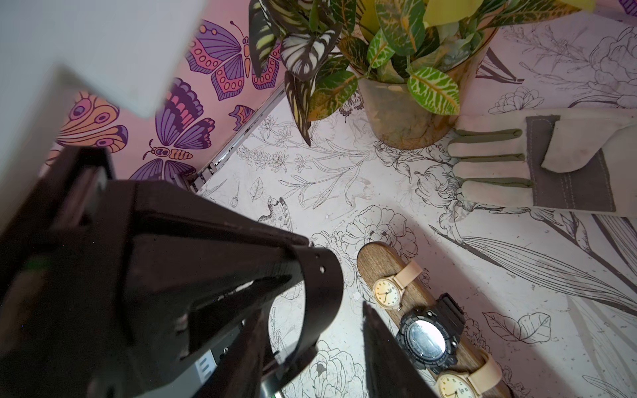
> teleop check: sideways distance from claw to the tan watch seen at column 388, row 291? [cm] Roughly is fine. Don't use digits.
Eight centimetres to the right
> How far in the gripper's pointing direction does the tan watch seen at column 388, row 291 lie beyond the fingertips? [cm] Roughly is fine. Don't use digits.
Twelve centimetres
